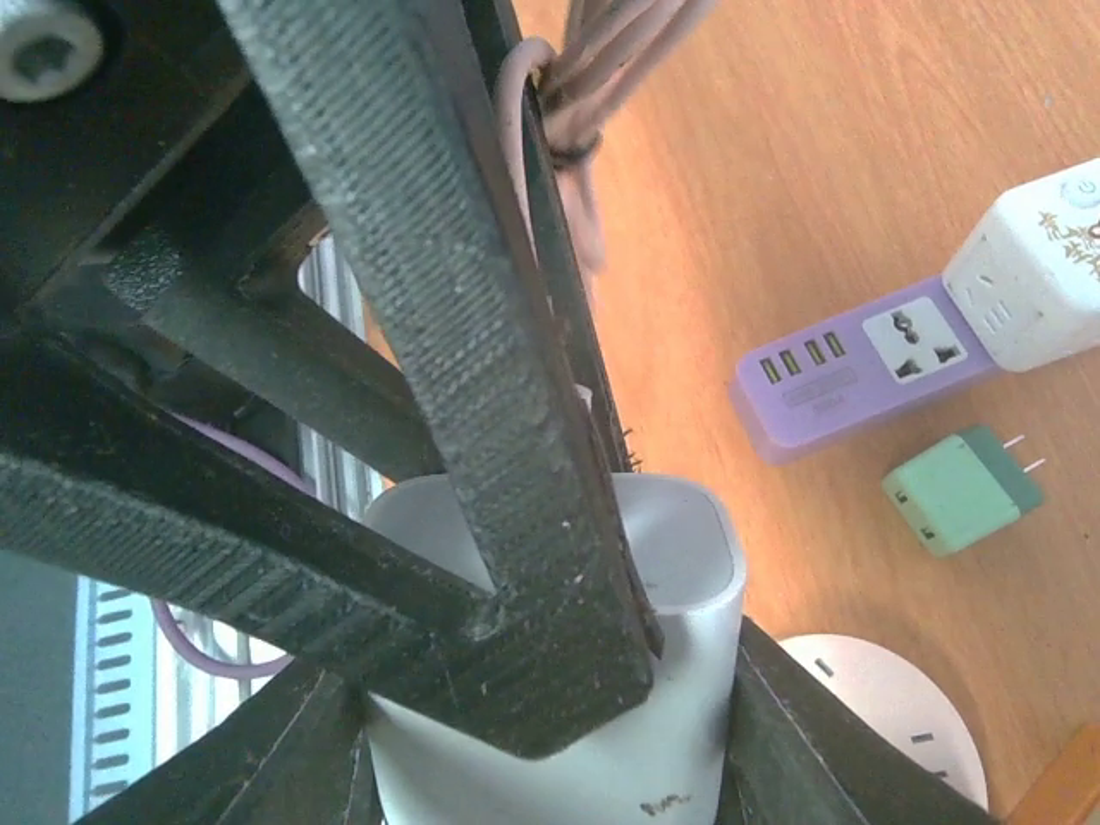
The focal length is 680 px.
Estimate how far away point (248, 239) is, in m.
0.091
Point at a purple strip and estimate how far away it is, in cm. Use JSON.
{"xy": [860, 370], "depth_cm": 29.7}
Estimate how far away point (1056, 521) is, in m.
0.293
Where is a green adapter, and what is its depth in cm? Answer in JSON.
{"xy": [959, 490], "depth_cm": 27.9}
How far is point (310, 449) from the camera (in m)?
0.356
